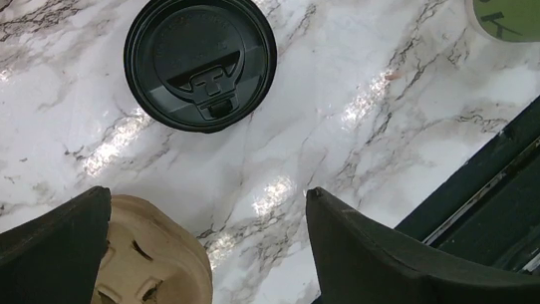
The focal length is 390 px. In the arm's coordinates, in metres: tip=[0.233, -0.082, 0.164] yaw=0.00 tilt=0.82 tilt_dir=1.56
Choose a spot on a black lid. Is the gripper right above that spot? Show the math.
Black lid: pixel (199, 51)
Where the gripper would land: (212, 162)
Offset right in the picture ≈ -0.007 m
Offset up in the picture ≈ 0.076 m
Picture right, in the arm's axes = (cos(yaw), sin(yaw)) = (cos(0.00), sin(0.00)) = (1.000, 0.000)
Picture up, in the arm's axes = (-sin(yaw), cos(yaw)) = (0.000, 1.000)
Move = offset right × picture right + offset up × picture up = -0.007 × (1.000, 0.000) + 0.076 × (0.000, 1.000) = (-0.007, 0.076) m
Target = tip + move = (0.233, -0.082) + (-0.007, 0.076) = (0.226, -0.006) m
Distance to move = √((-0.007)² + 0.076²) = 0.076 m
Lined up (within 0.02 m)? 0.076 ≥ 0.02, so no
